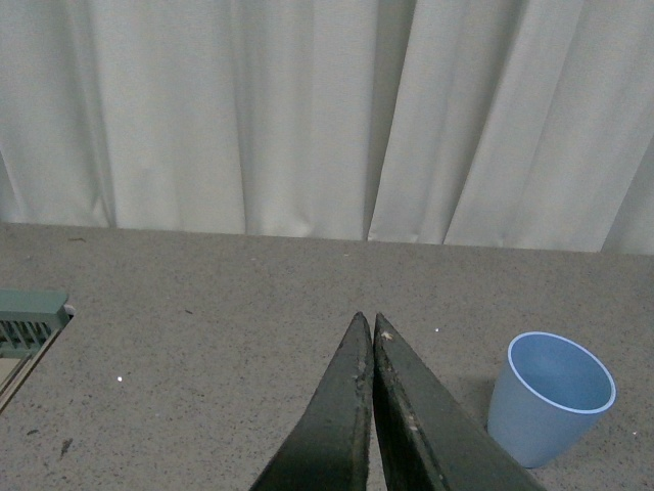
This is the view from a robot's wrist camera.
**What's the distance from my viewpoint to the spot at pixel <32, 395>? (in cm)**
Somewhere near 39.0 cm.

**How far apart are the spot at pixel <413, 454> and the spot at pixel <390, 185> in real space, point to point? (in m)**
About 0.568 m apart.

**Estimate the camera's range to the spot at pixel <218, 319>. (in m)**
The depth is 0.492 m.

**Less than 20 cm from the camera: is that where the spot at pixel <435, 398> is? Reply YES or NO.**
YES.

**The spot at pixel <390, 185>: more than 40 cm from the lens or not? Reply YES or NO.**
YES.

